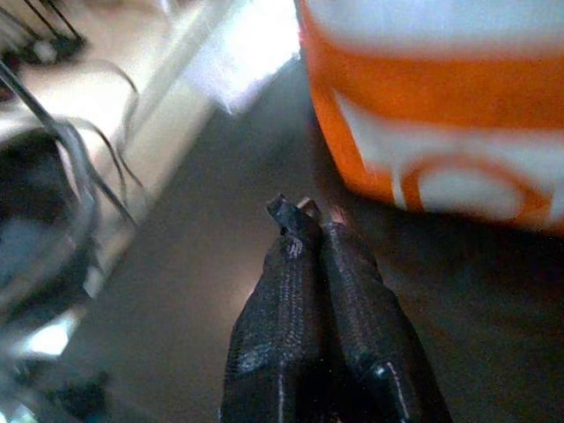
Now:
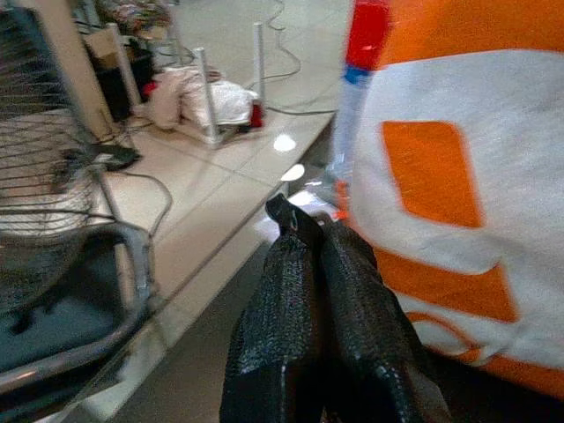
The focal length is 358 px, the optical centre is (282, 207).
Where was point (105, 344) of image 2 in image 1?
[54, 261]
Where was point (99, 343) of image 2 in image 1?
[46, 262]
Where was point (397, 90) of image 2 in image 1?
out of view
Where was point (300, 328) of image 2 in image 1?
on the gripper
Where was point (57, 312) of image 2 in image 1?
[1, 234]
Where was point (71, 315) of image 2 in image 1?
[17, 234]
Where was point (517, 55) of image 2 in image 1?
out of view
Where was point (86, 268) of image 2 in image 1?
[23, 179]
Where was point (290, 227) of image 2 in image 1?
on the gripper
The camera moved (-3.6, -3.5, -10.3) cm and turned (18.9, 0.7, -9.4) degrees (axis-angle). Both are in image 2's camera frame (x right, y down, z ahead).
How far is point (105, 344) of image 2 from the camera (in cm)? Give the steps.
In image 1: (54, 261)
Lens distortion: small
Without the rotation = (54, 261) rotated by (-18.9, -0.7, 9.4) degrees = (9, 349)
Parallax in x = 9 - 105 = -96 px
Pixels from centre = 9 - 282 = -273 px
Depth = (focal length · move right - pixels from centre · move ahead) / parallax = (358 · (-3.6) - (-273) · (-10.3)) / (-96) = (-1288.8 - 2811.9) / (-96) = -4100.7 / (-96) = 42.7 cm
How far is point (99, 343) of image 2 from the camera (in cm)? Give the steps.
In image 1: (46, 262)
Lens distortion: small
Without the rotation = (46, 262) rotated by (-18.9, -0.7, 9.4) degrees = (0, 348)
Parallax in x = 0 - 99 = -99 px
Pixels from centre = 0 - 282 = -282 px
Depth = (focal length · move right - pixels from centre · move ahead) / parallax = (358 · (-3.6) - (-282) · (-10.3)) / (-99) = (-1288.8 - 2904.6) / (-99) = -4193.4 / (-99) = 42.4 cm
